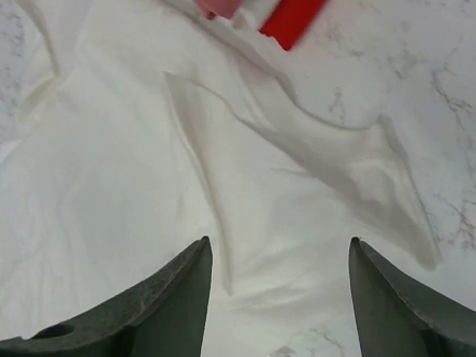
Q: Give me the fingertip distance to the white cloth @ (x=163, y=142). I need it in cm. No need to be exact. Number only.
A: 25
